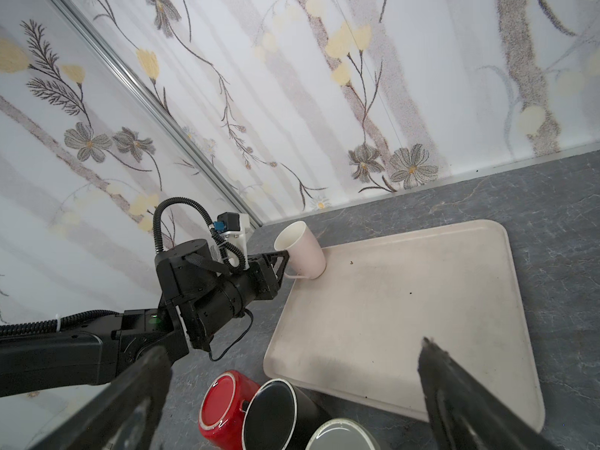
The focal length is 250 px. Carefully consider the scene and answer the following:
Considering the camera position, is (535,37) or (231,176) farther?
(231,176)

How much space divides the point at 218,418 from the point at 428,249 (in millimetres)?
401

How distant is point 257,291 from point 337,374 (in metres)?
0.17

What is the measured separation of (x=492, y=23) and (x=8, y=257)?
97.4 cm

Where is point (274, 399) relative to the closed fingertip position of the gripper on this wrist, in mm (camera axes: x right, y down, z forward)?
(-28, 148, 214)

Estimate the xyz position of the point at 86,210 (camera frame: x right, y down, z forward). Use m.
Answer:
(-0.540, -0.035, 0.616)

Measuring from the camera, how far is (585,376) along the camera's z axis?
0.24 m

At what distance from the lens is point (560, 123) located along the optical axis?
0.41m

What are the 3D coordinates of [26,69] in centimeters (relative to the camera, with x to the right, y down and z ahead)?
(-63.4, -33.4, 55.2)

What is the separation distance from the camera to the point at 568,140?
1.360 feet

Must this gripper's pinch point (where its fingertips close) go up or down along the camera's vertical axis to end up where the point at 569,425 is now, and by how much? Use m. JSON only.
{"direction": "down", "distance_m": 0.113}

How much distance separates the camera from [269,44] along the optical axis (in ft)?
1.73

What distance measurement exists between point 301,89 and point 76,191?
23.52 inches

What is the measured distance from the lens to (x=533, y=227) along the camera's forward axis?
1.194 ft

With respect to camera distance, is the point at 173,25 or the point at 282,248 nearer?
the point at 282,248

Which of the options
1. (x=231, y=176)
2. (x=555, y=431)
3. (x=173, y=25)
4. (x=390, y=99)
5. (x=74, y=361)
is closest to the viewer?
(x=555, y=431)

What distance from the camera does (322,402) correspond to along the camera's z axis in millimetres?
370

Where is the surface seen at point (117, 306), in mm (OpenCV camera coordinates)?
(-479, 198, 649)

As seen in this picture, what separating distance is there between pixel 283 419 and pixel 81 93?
0.82m

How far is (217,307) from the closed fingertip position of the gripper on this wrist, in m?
0.28

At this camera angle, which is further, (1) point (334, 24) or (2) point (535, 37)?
(1) point (334, 24)

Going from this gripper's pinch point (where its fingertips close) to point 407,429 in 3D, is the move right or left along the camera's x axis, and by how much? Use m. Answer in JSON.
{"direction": "right", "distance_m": 0.123}

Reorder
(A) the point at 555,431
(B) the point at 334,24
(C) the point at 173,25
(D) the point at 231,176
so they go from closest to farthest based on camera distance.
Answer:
(A) the point at 555,431
(B) the point at 334,24
(C) the point at 173,25
(D) the point at 231,176

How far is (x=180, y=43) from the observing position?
0.61 meters

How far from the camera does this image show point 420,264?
16.88 inches

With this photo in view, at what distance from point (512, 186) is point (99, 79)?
3.165 feet

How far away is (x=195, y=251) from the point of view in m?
0.34
